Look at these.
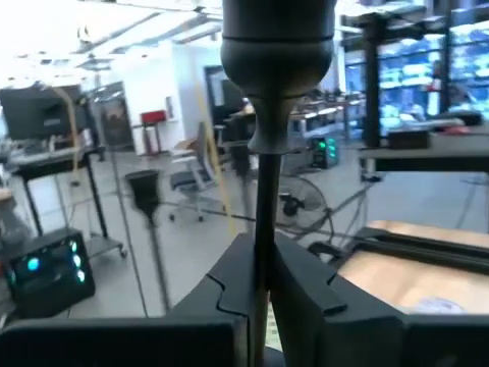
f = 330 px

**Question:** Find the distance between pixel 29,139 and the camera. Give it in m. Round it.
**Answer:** 2.2m

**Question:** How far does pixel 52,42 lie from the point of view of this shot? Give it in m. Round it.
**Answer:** 3.6m

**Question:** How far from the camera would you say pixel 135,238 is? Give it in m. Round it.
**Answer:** 3.0m

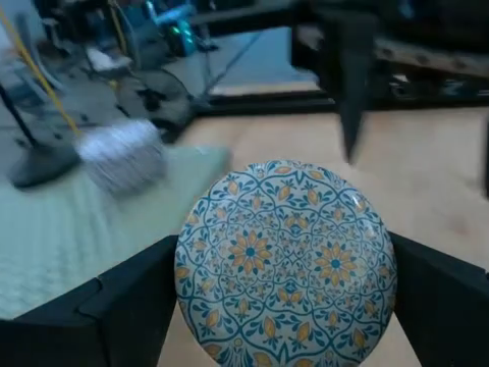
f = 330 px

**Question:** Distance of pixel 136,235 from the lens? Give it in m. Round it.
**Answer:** 0.2m

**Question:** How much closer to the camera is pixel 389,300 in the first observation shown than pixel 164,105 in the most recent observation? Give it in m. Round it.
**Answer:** 1.9m

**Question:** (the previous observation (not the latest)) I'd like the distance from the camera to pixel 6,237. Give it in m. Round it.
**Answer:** 2.1m

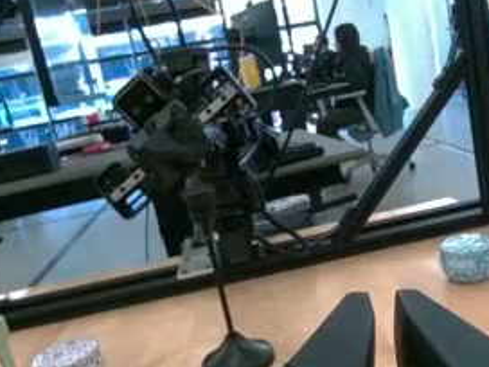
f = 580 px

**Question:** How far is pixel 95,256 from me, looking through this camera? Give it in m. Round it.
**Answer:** 3.6m

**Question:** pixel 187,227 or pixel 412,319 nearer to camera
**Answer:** pixel 412,319

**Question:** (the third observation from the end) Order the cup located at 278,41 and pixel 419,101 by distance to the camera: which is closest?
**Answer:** the cup located at 278,41

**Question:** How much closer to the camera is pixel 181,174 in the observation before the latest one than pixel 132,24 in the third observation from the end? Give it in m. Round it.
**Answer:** 4.2m

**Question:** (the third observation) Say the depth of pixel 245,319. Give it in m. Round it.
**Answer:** 0.6m

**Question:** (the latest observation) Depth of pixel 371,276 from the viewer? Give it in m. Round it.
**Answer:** 0.7m

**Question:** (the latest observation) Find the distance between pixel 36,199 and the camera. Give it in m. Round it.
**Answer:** 1.1m

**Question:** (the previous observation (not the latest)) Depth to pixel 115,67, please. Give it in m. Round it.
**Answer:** 3.7m

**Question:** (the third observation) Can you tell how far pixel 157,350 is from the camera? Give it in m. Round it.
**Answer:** 0.6m

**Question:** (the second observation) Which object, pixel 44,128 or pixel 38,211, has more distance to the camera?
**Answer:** pixel 44,128

